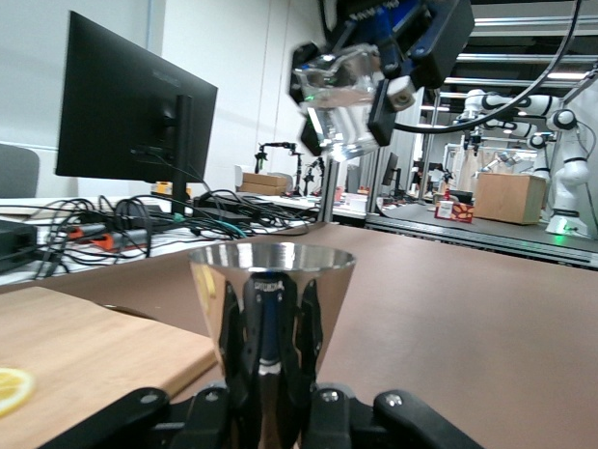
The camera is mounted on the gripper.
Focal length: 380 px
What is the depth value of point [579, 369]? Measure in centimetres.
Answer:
Looks like 40.2 cm.
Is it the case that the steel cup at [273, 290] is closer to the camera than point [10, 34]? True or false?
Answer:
true
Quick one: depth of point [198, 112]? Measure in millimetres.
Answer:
Approximately 1144 mm.
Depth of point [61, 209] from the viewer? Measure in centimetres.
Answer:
Around 70.2 cm.
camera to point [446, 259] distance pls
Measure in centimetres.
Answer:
Around 94.9 cm.
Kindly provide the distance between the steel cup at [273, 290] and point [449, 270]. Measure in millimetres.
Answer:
My estimate is 809 mm.
